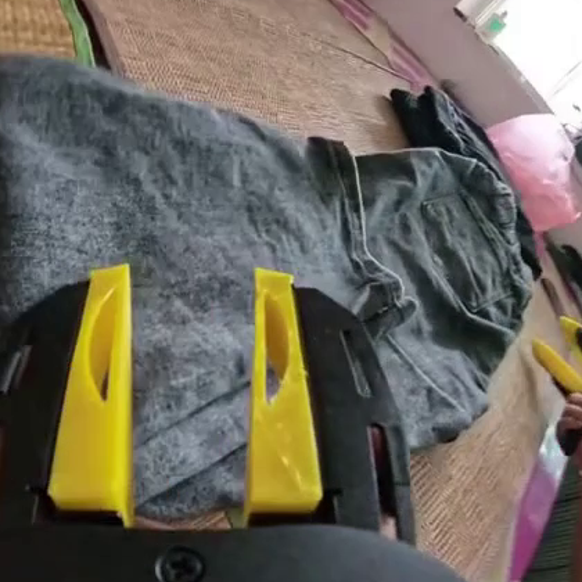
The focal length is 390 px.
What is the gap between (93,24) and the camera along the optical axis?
0.947ft

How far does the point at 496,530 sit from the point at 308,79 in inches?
24.56

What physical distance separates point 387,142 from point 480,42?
1.25m

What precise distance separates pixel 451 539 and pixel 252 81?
517 mm

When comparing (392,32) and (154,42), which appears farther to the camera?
(392,32)

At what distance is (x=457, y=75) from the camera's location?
1436mm

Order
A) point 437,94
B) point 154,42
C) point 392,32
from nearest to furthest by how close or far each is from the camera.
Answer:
point 154,42, point 437,94, point 392,32

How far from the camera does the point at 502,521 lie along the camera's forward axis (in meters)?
0.38

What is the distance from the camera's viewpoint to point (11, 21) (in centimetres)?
22.1

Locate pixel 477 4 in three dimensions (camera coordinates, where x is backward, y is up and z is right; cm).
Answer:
(-132.0, 115.9, 87.0)

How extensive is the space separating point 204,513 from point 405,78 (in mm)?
1145

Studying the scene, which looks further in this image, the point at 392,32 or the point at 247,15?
the point at 392,32

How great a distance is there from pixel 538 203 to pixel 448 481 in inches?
34.44

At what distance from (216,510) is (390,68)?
3.589 feet

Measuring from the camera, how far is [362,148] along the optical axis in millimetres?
514

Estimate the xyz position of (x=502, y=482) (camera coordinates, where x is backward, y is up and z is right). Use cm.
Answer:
(-40.7, -22.2, 25.9)

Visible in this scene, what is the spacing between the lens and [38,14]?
244mm

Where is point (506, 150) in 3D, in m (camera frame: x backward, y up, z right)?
(-0.935, 0.351, 0.588)

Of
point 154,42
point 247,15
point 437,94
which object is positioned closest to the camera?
point 154,42

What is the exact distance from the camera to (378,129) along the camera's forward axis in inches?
23.78

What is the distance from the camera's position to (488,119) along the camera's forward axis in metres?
1.41

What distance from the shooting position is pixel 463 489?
13.75 inches
